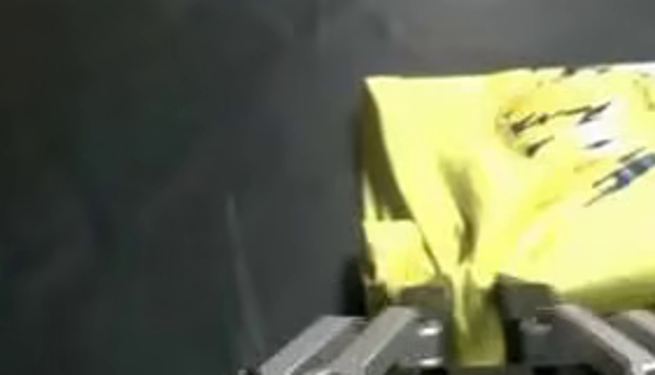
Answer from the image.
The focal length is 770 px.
The spot at pixel column 71, row 252 is it farther from camera than the spot at pixel column 355, row 103?
(A) Yes
(B) No
(B)
Find the depth of the spot at pixel column 245, row 133.
(A) 22.9 inches
(B) 13.3 inches
(B)
Say whether the spot at pixel column 628, row 217 is located less than 6.2 inches from the camera that shot this.
(A) No
(B) Yes
(A)
Range to the spot at pixel column 574, row 171?
(A) 11.3 inches
(B) 5.5 inches
(C) 2.7 inches
(A)
From the camera, how far is the spot at pixel column 355, row 308?
(A) 10.9 inches
(B) 3.9 inches
(C) 6.6 inches
(D) 18.3 inches
(A)
